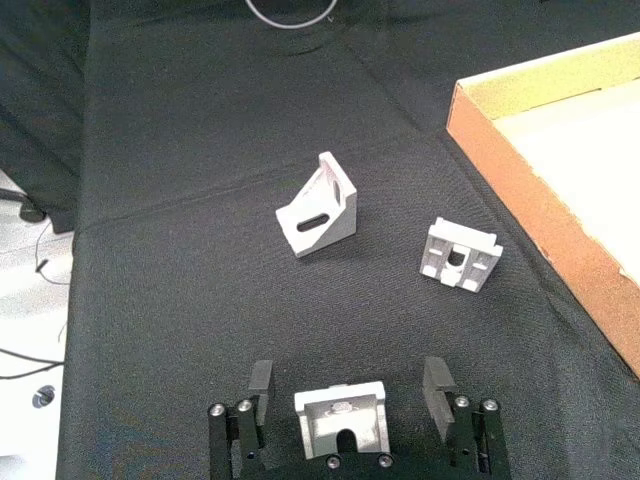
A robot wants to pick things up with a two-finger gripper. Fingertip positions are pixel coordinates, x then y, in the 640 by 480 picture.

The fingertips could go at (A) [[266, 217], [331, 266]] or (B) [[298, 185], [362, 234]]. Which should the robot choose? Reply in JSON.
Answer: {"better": "B", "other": "slips"}

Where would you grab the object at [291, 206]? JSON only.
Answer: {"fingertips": [[289, 182], [367, 244]]}

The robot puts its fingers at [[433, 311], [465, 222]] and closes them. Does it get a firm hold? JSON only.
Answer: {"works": true}

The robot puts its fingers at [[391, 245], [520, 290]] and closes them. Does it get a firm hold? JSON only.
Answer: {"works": true}

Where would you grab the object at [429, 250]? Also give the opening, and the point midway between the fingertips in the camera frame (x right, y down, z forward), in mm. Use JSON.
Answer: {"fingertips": [[404, 257], [502, 280]], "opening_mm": 52, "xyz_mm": [72, 15, 214]}

